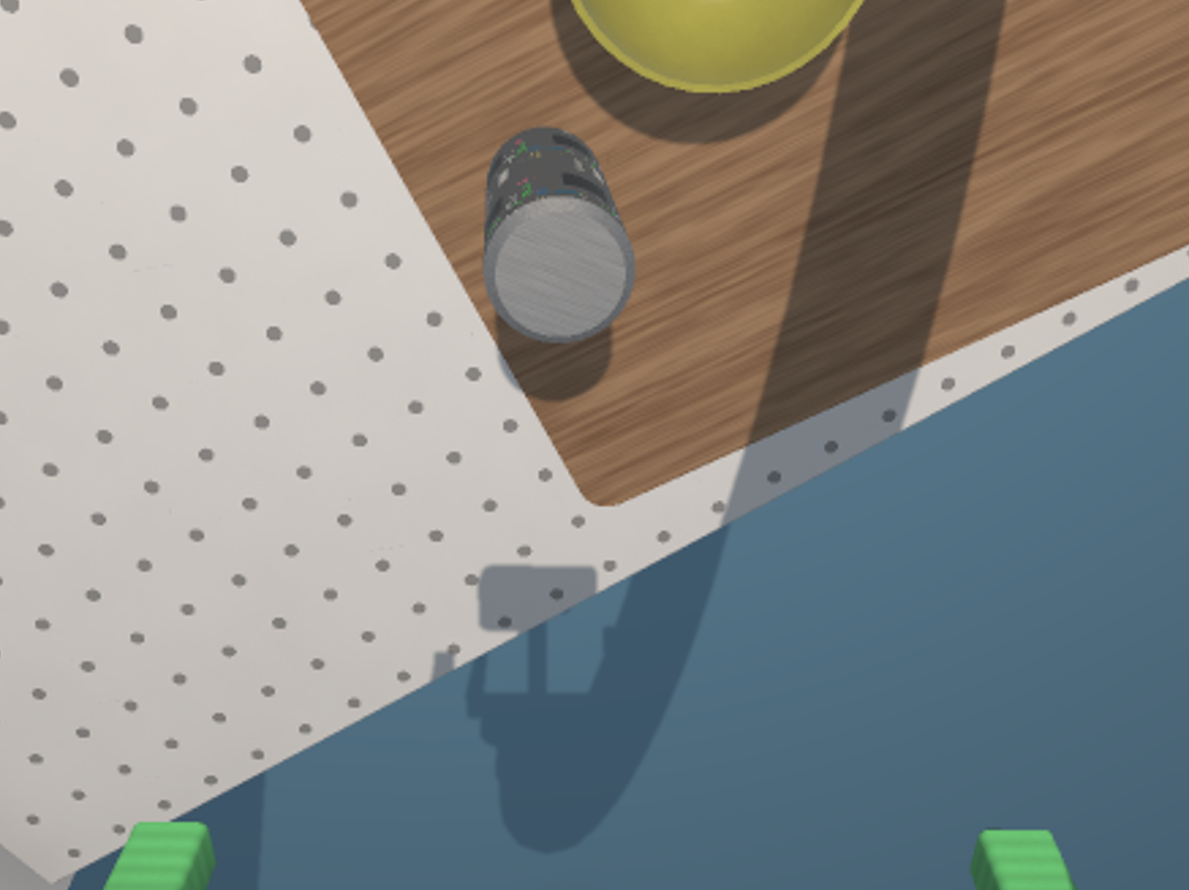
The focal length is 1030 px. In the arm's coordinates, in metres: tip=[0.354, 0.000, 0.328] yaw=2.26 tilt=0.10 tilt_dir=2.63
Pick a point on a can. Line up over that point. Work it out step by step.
Can: pixel (553, 238)
Where the gripper would land: (530, 236)
Gap right in the image ≈ 0.007 m
Gap up in the image ≈ -0.001 m
Image right, in the arm's axes = (cos(yaw), sin(yaw)) = (cos(2.26), sin(2.26)) = (-0.636, 0.772)
Image up, in the arm's axes = (-sin(yaw), cos(yaw)) = (-0.772, -0.636)
Move = gap right × image right + gap up × image up = 0.007 × (-0.636, 0.772) + (-0.001) × (-0.772, -0.636) = (-0.004, 0.006) m
Target = tip + move = (0.354, 0.000) + (-0.004, 0.006) = (0.350, 0.006) m
Length of the move = √((-0.004)² + 0.006²) = 0.007 m
Lined up before the move (within 0.02 m)? 0.007 < 0.02, so yes
